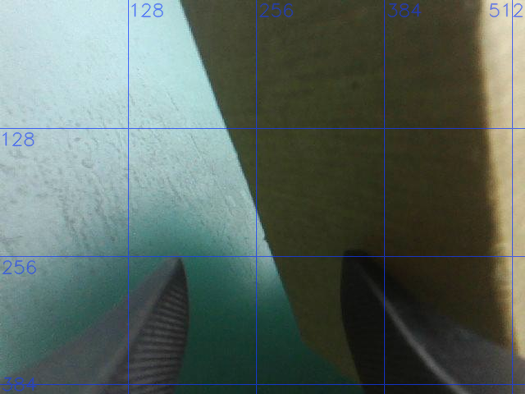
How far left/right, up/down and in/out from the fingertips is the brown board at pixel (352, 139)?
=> Right: 22 millimeters, up: 45 millimeters and back: 3 millimeters.
